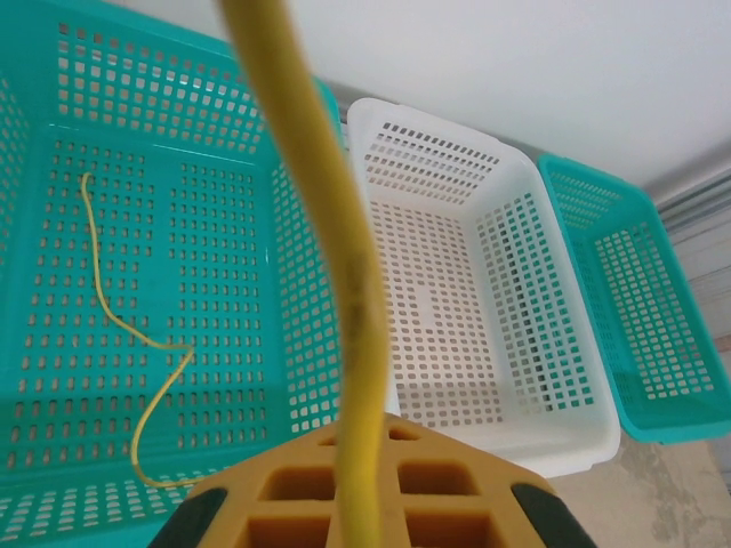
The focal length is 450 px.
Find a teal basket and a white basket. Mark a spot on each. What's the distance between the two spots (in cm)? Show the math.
Teal basket: at (668, 381), depth ≈ 60.6 cm
White basket: at (496, 360), depth ≈ 51.2 cm
Offset across the image ≈ 27.2 cm
Depth offset = 60.6 - 51.2 = 9.4 cm
Straight-line distance = √(offset across the image² + depth offset²) = √(27.2² + 9.4²) = 28.8 cm
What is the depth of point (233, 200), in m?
0.428
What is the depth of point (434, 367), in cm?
46.5
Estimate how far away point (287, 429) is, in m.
0.364
